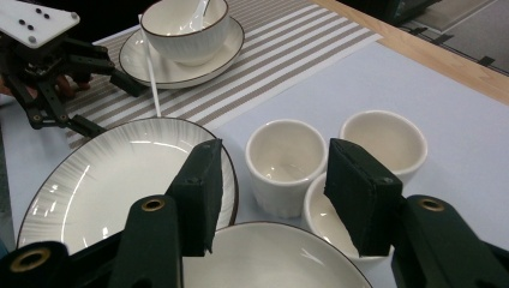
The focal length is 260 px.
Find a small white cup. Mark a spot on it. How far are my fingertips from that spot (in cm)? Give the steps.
Where the fingertips would meet: pixel (274, 159), depth ≈ 11.2 cm
Small white cup: pixel (287, 145), depth ≈ 23.4 cm
Forward = object depth - fingertip depth = 23.4 - 11.2 = 12.2 cm
Right of the fingertips ≈ 2.2 cm
Down from the fingertips ≈ -0.5 cm
Straight-line distance = √(forward² + right² + down²) = √(12.2² + 2.2² + (-0.5)²) = 12.4 cm
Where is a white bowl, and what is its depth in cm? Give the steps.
Pixel: (190, 48)
Edge pixels: (145, 33), (227, 33)
Size in the image = 227 - 145 = 82 px
Physical size ≈ 9.9 cm
Depth = focal length · physical size / size in the image = 260 · 9.9 / 82 = 31.4 cm
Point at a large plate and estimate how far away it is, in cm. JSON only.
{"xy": [123, 168], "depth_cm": 26.9}
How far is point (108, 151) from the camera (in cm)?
26.8
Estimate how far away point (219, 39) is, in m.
0.334
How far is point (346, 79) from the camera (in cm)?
34.3
